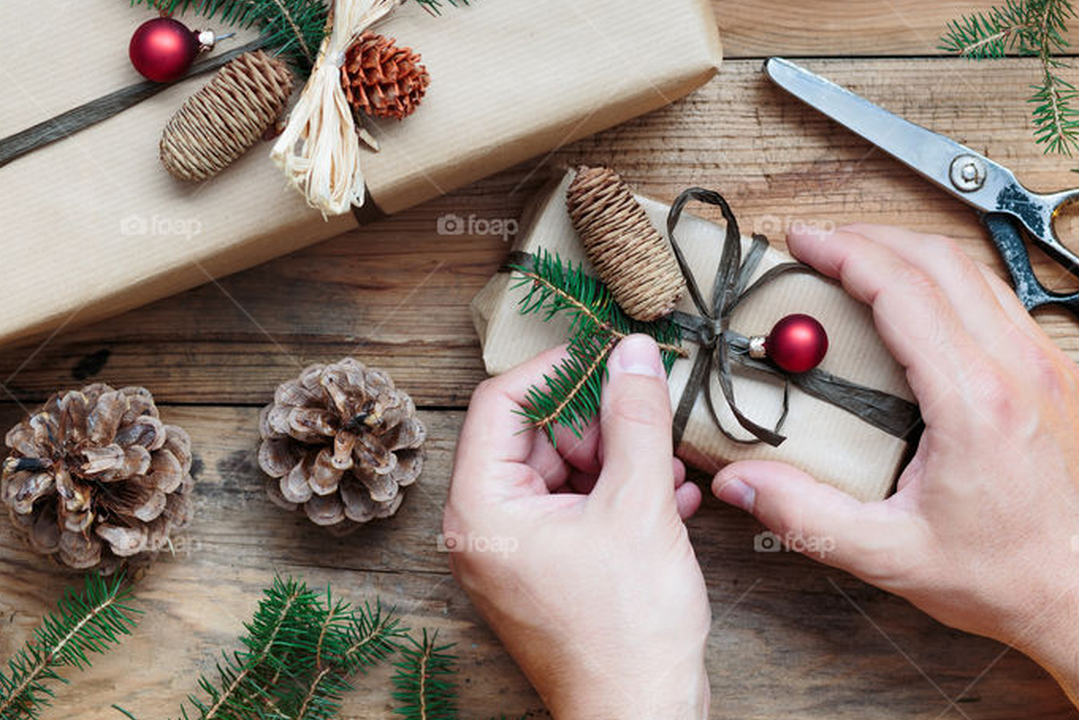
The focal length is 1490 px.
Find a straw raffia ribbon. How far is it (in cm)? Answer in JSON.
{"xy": [324, 97], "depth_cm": 53.6}
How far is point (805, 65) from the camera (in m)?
0.630
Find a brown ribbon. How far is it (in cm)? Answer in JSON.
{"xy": [133, 95], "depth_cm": 56.8}
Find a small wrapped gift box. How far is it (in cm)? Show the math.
Pixel: (756, 392)
Opposite edges: (512, 252), (911, 436)
Size in pixels = sqrt((911 - 512)**2 + (436 - 252)**2) = 439 px
Actual size ~ 17.1 cm
Distance from the camera = focal length * actual size / size in pixels = 1490 * 17.1 / 439 = 58.0 cm
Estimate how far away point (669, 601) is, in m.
0.549
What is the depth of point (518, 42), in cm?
56.7
